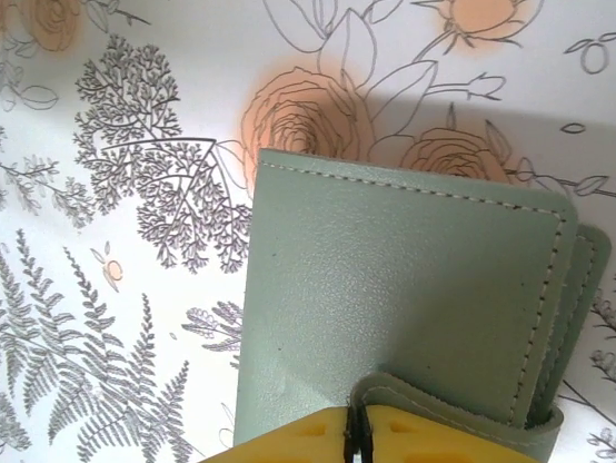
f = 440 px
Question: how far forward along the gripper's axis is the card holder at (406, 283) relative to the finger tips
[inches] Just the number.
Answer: 0.3

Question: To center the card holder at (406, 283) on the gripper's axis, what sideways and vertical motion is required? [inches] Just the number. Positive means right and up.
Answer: [0.4, 1.2]

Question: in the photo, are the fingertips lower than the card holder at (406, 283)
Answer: yep

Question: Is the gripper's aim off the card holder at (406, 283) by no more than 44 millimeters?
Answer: yep

